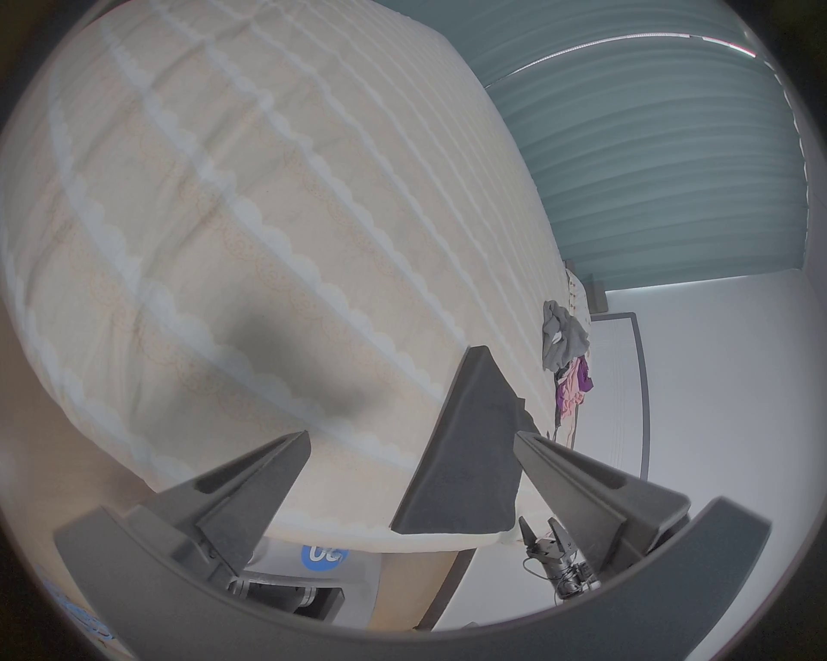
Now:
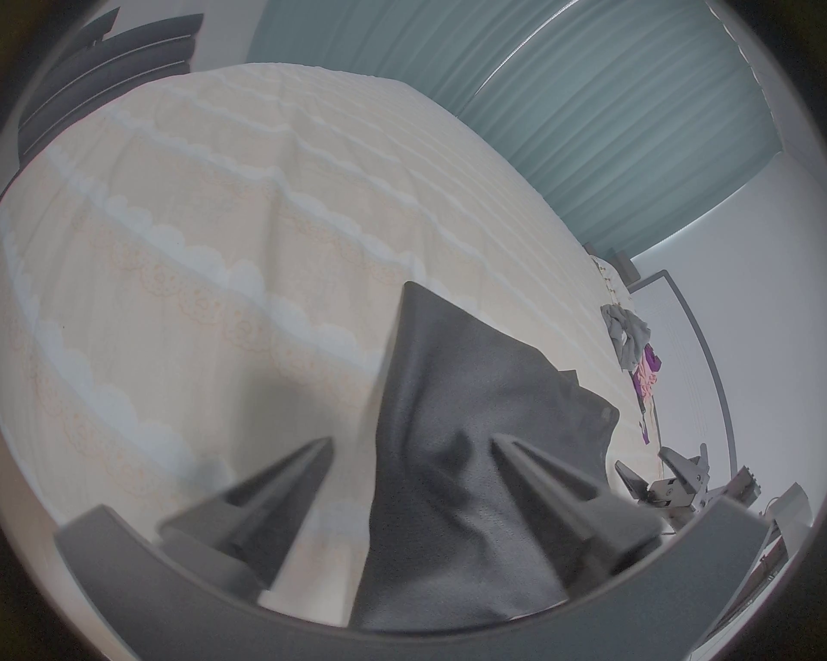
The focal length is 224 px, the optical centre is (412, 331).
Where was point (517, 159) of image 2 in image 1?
[530, 150]
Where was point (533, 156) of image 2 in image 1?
[547, 154]
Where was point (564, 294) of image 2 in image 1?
[487, 242]
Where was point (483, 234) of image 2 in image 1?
[388, 127]
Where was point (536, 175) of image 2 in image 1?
[543, 173]
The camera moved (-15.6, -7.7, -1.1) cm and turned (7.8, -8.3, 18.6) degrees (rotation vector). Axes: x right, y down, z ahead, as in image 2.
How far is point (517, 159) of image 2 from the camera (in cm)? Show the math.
Match in image 1: (530, 150)
Lens distortion: too large to triangulate
Estimated depth: about 111.1 cm
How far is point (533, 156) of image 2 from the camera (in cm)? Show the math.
Match in image 1: (547, 154)
Lens distortion: too large to triangulate
Estimated depth: about 106.5 cm
